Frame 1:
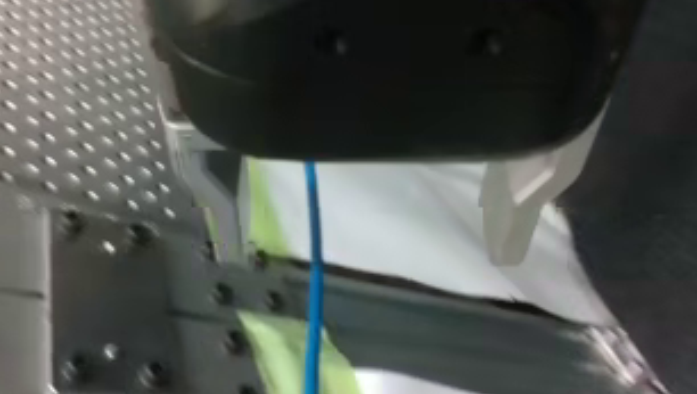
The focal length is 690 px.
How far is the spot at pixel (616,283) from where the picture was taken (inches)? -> Around 22.4 inches.
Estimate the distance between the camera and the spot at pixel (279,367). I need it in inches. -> Roughly 12.5 inches.
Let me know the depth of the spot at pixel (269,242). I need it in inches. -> 15.5 inches.
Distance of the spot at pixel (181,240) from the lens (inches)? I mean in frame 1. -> Around 13.9 inches.
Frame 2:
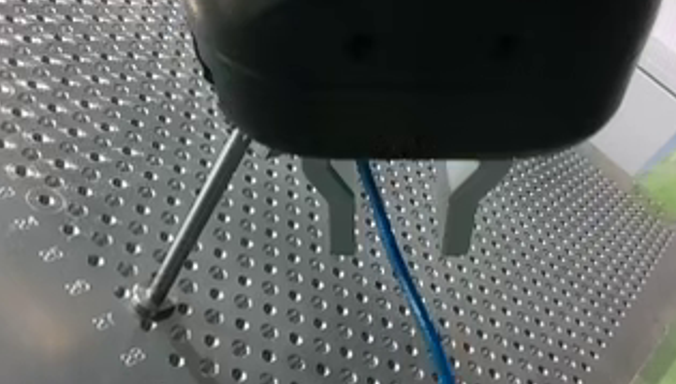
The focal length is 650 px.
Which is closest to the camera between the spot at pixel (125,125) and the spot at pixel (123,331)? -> The spot at pixel (123,331) is closer.
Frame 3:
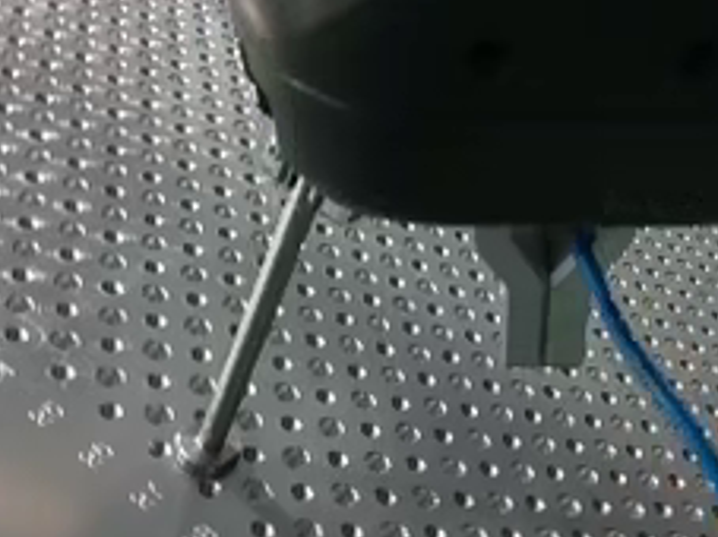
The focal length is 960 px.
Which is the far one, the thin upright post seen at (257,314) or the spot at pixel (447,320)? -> The spot at pixel (447,320) is farther.
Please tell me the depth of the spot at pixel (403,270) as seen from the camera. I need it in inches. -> It's 16.3 inches away.
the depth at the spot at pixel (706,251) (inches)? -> Roughly 21.0 inches from the viewpoint.
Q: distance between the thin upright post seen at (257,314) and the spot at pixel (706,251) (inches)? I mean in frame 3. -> Best guess: 13.8 inches.
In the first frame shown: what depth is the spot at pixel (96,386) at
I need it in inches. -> 10.1 inches, roughly.
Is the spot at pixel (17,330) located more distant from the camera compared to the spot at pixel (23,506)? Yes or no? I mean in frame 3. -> Yes
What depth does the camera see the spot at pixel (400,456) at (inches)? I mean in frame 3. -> Roughly 12.9 inches from the viewpoint.
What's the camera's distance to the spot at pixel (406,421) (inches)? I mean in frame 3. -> Estimated at 13.5 inches.
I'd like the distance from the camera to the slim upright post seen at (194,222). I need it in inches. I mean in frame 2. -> 10.3 inches from the camera.
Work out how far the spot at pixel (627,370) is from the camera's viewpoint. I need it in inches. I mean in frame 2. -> Maybe 17.7 inches.
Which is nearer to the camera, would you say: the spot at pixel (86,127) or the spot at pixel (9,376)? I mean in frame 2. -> the spot at pixel (9,376)
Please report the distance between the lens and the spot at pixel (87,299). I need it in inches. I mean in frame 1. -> It's about 11.3 inches away.
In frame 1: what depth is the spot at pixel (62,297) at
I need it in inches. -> The depth is 11.0 inches.
